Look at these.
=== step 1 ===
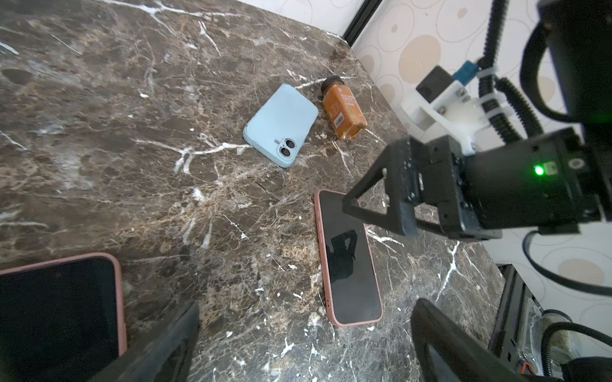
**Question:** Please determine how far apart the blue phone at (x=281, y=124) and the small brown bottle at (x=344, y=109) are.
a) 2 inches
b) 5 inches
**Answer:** b) 5 inches

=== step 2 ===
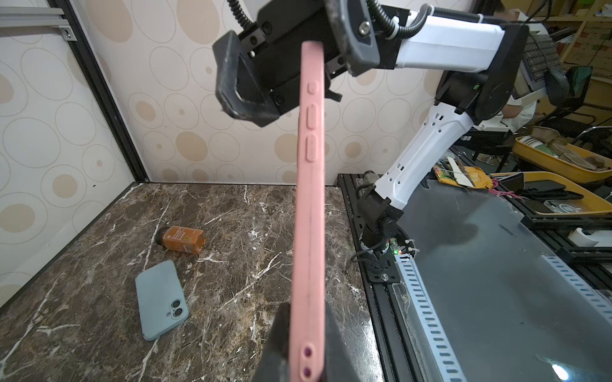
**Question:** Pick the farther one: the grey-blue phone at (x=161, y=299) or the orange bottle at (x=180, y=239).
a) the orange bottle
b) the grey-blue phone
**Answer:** a) the orange bottle

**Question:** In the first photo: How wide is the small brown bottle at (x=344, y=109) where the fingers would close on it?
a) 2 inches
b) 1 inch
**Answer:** a) 2 inches

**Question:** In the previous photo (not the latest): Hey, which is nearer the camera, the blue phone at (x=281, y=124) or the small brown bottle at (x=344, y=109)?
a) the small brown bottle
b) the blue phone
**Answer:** b) the blue phone

